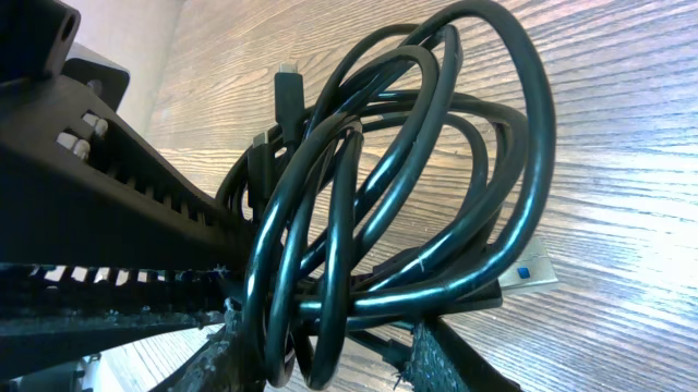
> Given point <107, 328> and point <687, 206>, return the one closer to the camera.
Point <107, 328>.
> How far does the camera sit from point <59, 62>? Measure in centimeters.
9.2 centimetres.
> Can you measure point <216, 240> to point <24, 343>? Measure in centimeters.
3.9 centimetres.
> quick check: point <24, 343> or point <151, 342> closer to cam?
Point <24, 343>.
